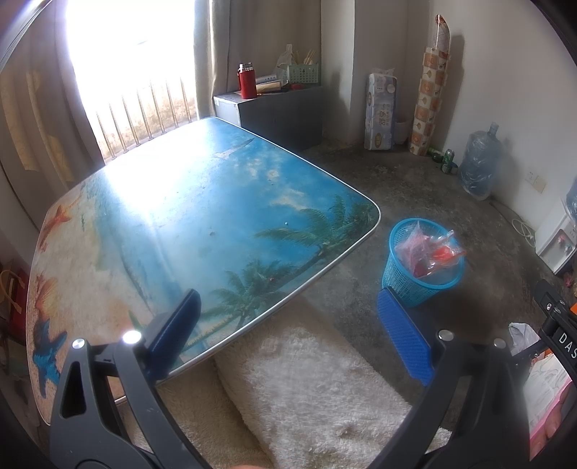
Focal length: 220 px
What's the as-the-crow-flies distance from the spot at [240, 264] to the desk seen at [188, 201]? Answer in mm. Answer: approx. 145 mm
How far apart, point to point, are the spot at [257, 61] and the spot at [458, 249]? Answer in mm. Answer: approx. 1379 mm
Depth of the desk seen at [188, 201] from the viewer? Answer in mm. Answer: approx. 303 mm
